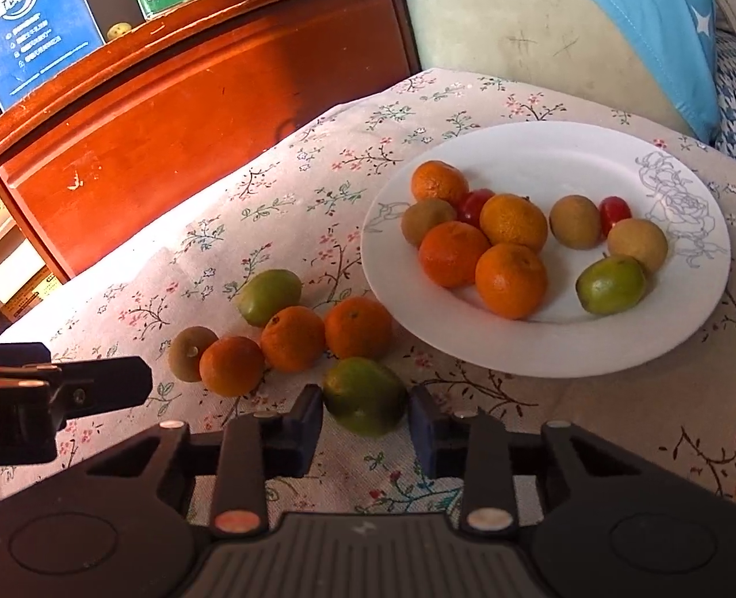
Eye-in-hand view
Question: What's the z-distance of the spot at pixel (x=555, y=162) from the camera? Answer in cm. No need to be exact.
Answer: approx. 25 cm

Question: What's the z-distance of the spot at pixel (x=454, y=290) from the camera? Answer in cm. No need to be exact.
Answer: approx. 20 cm

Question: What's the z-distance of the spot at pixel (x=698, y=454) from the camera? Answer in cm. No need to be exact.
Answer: approx. 12 cm

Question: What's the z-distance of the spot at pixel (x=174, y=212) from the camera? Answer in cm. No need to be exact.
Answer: approx. 36 cm

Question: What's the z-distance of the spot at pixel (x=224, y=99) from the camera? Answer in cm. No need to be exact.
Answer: approx. 35 cm

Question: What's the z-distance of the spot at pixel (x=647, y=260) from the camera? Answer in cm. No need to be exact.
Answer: approx. 16 cm

